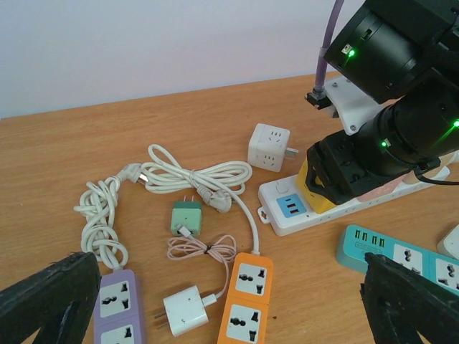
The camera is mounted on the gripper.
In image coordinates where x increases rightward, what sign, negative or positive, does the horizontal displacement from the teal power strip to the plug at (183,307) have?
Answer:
negative
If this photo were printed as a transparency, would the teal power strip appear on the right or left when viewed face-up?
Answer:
right
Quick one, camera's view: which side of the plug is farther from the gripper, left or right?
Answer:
left
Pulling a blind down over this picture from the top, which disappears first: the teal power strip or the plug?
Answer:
the teal power strip
